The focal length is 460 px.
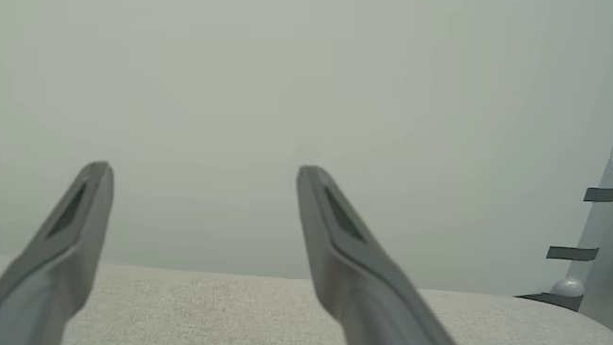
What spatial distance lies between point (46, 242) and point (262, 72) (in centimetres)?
54.6

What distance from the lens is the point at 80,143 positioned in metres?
0.631

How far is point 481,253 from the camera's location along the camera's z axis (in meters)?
0.744

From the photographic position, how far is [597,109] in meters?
0.655

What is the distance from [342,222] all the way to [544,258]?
0.740 meters

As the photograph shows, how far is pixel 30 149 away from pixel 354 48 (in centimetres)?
49.1

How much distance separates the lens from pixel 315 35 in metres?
0.589

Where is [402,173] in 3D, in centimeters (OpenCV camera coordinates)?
(12.5, 0.0, 68.0)

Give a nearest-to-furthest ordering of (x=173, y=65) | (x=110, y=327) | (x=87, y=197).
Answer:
(x=87, y=197) → (x=110, y=327) → (x=173, y=65)

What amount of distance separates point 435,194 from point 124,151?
1.443 feet

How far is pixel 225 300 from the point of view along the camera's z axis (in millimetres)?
447

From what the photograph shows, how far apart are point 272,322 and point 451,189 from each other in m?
0.365

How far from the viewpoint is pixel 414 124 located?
0.650 m

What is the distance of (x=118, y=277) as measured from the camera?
1.483 feet

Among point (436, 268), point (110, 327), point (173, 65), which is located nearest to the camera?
point (110, 327)

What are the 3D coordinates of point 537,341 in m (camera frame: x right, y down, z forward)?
(0.192, 0.144, 0.465)

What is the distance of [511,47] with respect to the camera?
0.613 m

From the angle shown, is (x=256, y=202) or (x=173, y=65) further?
(x=256, y=202)

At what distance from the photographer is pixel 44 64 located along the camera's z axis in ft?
1.888

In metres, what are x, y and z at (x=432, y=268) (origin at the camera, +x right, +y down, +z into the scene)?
(0.175, 0.138, 0.752)

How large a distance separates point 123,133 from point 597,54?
0.601 meters

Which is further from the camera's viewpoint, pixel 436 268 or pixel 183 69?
pixel 436 268
